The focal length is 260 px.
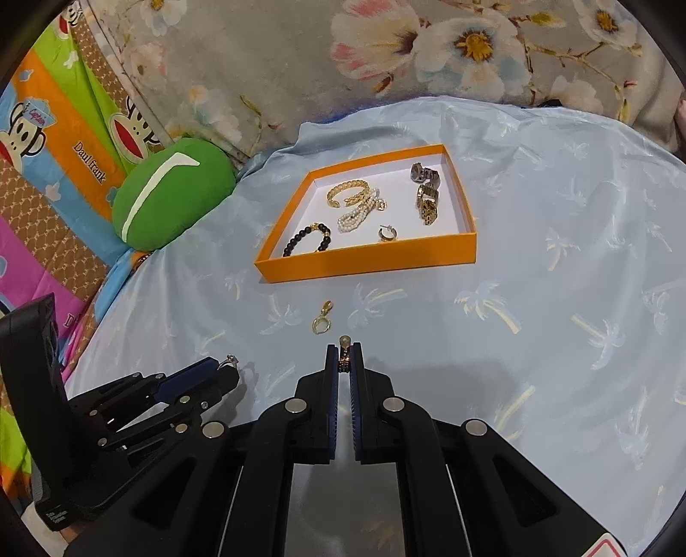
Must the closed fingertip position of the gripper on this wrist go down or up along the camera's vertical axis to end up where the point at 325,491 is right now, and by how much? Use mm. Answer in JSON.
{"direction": "down", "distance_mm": 84}

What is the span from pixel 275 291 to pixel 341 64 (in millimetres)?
436

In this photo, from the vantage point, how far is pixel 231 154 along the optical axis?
58.9 centimetres

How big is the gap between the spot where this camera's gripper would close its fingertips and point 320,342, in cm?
7.5

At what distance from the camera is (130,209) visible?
471 mm

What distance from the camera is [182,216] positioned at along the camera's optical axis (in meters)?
0.52

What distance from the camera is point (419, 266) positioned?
8.57 inches

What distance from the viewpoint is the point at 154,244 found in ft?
1.69

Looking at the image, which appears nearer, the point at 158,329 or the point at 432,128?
the point at 158,329

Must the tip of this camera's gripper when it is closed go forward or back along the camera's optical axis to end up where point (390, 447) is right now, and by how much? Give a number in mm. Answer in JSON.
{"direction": "back", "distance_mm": 64}

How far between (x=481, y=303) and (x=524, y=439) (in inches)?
4.03

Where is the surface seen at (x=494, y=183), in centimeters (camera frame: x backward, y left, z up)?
(-25.7, -17.4, 12.3)

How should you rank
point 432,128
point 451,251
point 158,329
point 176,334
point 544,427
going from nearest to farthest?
point 544,427
point 451,251
point 176,334
point 158,329
point 432,128

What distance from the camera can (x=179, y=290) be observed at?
341 mm

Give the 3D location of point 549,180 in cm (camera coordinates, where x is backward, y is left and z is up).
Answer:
(-22.6, -24.4, 12.8)

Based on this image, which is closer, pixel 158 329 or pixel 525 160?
pixel 525 160

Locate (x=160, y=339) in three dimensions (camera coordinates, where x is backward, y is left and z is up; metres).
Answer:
(-0.278, 0.239, -0.066)

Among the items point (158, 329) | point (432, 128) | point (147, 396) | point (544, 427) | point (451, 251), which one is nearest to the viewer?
point (544, 427)

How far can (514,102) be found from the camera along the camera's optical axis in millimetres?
337

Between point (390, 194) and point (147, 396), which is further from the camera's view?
point (390, 194)

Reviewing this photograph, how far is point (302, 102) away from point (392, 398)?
0.57 m

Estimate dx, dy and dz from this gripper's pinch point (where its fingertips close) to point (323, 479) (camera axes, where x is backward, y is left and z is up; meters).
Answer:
(0.000, 0.014, -0.079)

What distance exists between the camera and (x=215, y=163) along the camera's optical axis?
547mm

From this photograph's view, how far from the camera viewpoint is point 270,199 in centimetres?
42.4

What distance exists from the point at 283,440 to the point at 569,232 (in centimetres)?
27.1

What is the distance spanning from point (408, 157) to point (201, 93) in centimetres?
51.0

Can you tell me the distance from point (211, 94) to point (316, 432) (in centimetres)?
67.5
